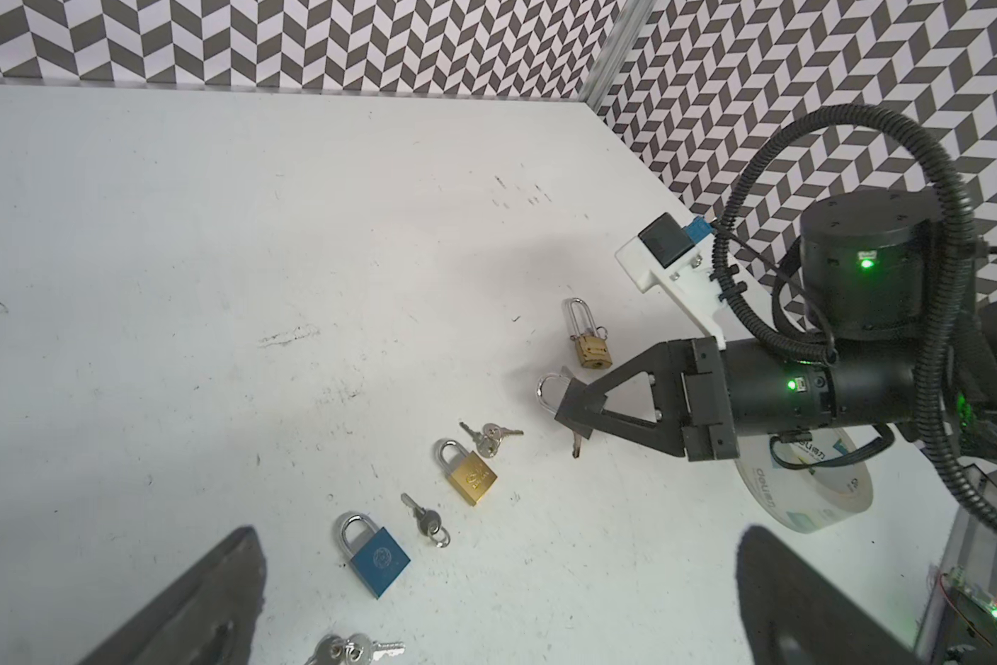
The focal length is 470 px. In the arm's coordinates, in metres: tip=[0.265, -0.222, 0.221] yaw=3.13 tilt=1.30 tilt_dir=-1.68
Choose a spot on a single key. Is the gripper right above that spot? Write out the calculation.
Single key: at (423, 519)
Spot straight below the gripper: below the image
Error right in the image ≈ 0.033 m
Error up in the image ≈ 0.087 m
Image right, in the arm's axes = (cos(yaw), sin(yaw)) = (cos(3.13), sin(3.13)) = (-1.000, 0.012)
Image up, in the arm's axes = (-sin(yaw), cos(yaw)) = (-0.012, -1.000)
Move = error right · image right + error up · image up = 0.033 · (-1.000, 0.012) + 0.087 · (-0.012, -1.000) = (-0.034, -0.087) m
Goal = tip + move = (0.265, -0.222) + (-0.034, -0.087) = (0.231, -0.309) m
Length of the move = √((-0.034)² + (-0.087)²) = 0.093 m
Lined up (within 0.02 m)? 0.093 ≥ 0.02, so no
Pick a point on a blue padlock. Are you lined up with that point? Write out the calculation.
Blue padlock: at (376, 559)
Spot straight below the gripper: below the image
Error right in the image ≈ 0.006 m
Error up in the image ≈ 0.060 m
Image right, in the arm's axes = (cos(yaw), sin(yaw)) = (cos(3.13), sin(3.13)) = (-1.000, 0.012)
Image up, in the arm's axes = (-sin(yaw), cos(yaw)) = (-0.012, -1.000)
Move = error right · image right + error up · image up = 0.006 · (-1.000, 0.012) + 0.060 · (-0.012, -1.000) = (-0.007, -0.060) m
Goal = tip + move = (0.265, -0.222) + (-0.007, -0.060) = (0.258, -0.282) m
Length of the move = √((-0.007)² + (-0.060)²) = 0.060 m
Lined up (within 0.02 m)? 0.060 ≥ 0.02, so no
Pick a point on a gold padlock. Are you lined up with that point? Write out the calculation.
Gold padlock: at (471, 478)
Spot straight below the gripper: below the image
Error right in the image ≈ 0.062 m
Error up in the image ≈ 0.114 m
Image right, in the arm's axes = (cos(yaw), sin(yaw)) = (cos(3.13), sin(3.13)) = (-1.000, 0.012)
Image up, in the arm's axes = (-sin(yaw), cos(yaw)) = (-0.012, -1.000)
Move = error right · image right + error up · image up = 0.062 · (-1.000, 0.012) + 0.114 · (-0.012, -1.000) = (-0.063, -0.113) m
Goal = tip + move = (0.265, -0.222) + (-0.063, -0.113) = (0.202, -0.335) m
Length of the move = √((-0.063)² + (-0.113)²) = 0.129 m
Lined up (within 0.02 m)? 0.129 ≥ 0.02, so no
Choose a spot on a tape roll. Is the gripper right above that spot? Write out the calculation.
Tape roll: at (818, 492)
Spot straight below the gripper: below the image
Error right in the image ≈ 0.335 m
Error up in the image ≈ 0.134 m
Image right, in the arm's axes = (cos(yaw), sin(yaw)) = (cos(3.13), sin(3.13)) = (-1.000, 0.012)
Image up, in the arm's axes = (-sin(yaw), cos(yaw)) = (-0.012, -1.000)
Move = error right · image right + error up · image up = 0.335 · (-1.000, 0.012) + 0.134 · (-0.012, -1.000) = (-0.337, -0.130) m
Goal = tip + move = (0.265, -0.222) + (-0.337, -0.130) = (-0.072, -0.352) m
Length of the move = √((-0.337)² + (-0.130)²) = 0.361 m
Lined up (within 0.02 m)? 0.361 ≥ 0.02, so no
